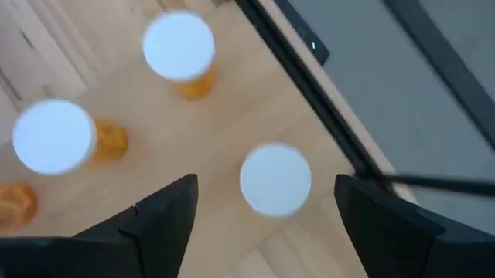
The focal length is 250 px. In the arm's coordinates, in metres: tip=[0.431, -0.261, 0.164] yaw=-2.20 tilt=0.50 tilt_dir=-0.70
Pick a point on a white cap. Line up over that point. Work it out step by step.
White cap: pixel (54, 139)
Where the gripper would land: (259, 181)
Gap right in the picture: about -0.126 m
Gap up in the picture: about 0.025 m
Picture right, in the arm's axes = (cos(yaw), sin(yaw)) = (cos(-2.20), sin(-2.20)) = (-0.589, -0.808)
Picture up, in the arm's axes = (-sin(yaw), cos(yaw)) = (0.808, -0.589)
Move = gap right * picture right + gap up * picture up = -0.126 * (-0.589, -0.808) + 0.025 * (0.808, -0.589) = (0.094, 0.087) m
Target = tip + move = (0.431, -0.261) + (0.094, 0.087) = (0.525, -0.174) m
Distance to move = sqrt(0.094^2 + 0.087^2) = 0.128 m
Lined up already (within 0.02 m)? 0.128 >= 0.02, so no
